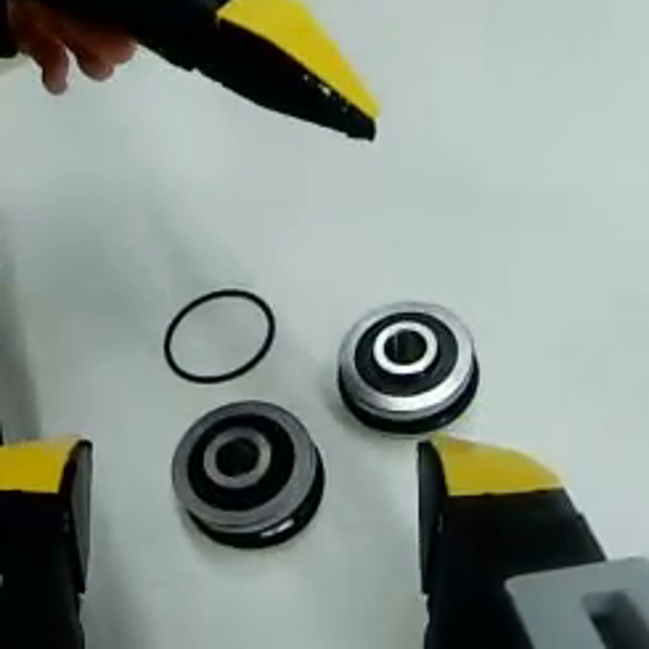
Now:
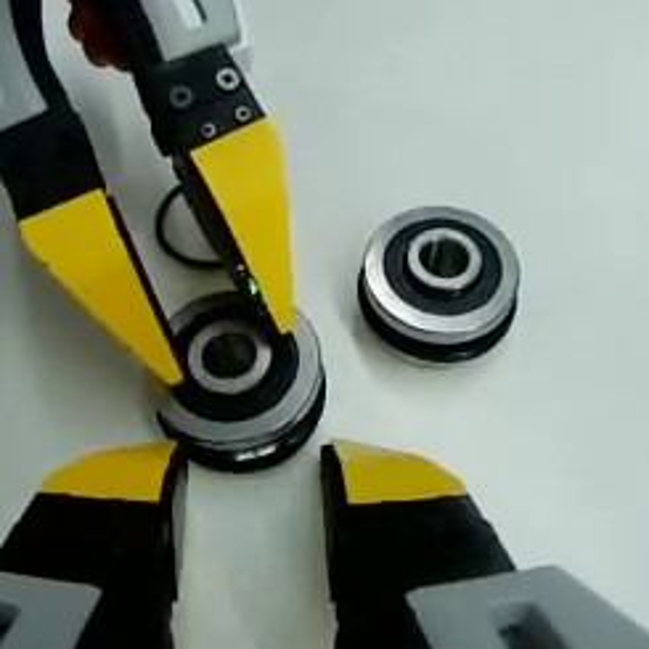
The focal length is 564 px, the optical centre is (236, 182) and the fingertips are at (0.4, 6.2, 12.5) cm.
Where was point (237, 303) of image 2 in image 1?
[240, 413]
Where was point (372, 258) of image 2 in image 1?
[345, 357]
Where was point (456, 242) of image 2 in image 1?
[415, 332]
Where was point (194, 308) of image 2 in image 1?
[206, 420]
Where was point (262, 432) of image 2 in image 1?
[269, 515]
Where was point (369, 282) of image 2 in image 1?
[345, 377]
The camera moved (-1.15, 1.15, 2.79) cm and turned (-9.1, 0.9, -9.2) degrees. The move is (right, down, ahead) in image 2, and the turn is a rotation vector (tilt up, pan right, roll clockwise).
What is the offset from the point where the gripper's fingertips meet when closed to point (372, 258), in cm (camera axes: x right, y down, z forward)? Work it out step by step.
In image 1: (345, 357)
Lens distortion: small
With the camera's turn undone = (345, 357) rotated by (9.1, -0.9, 9.2) degrees = (311, 276)
Shift in x = 311 - 372 = -61 px
Pixels from centre = 311 - 236 = 75 px
Depth = (focal length × move right - pixels from centre × move ahead) / shift = (564 × (-1.15) - 75 × 2.79) / (-61) = (-648.6 - 209.25) / (-61) = -857.85 / (-61) = 14.1 cm
Right of the camera = (x - centre x) × depth / focal length = (372 - 236) × 14.1 / 564 = 3.4 cm
Down from the camera = (y - centre y) × depth / focal length = (258 - 182) × 14.1 / 564 = 1.9 cm
Offset = (right, down, depth) - fingertips = (3.4, 1.9, 14.1) - (0.4, 6.2, 12.5) = (3.0, -4.3, 1.6) cm
Between the fingers? no
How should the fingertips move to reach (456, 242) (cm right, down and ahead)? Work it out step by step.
In image 1: (415, 332)
Lens distortion: significant, but it mostly cancels in the depth
With the camera's turn undone = (415, 332) rotated by (9.1, -0.9, 9.2) degrees = (381, 264)
Shift in x = 381 - 456 = -75 px
Pixels from centre = 381 - 236 = 145 px
Depth = (focal length × move right - pixels from centre × move ahead) / shift = (564 × (-1.15) - 145 × 2.79) / (-75) = (-648.6 - 404.55) / (-75) = -1053.15 / (-75) = 14.0 cm
Right of the camera ≈ 5.8 cm
Down from the camera ≈ 1.6 cm
Offset = (right, down, depth) - fingertips = (5.8, 1.6, 14.0) - (0.4, 6.2, 12.5) = (5.4, -4.6, 1.5) cm
Between the fingers? no
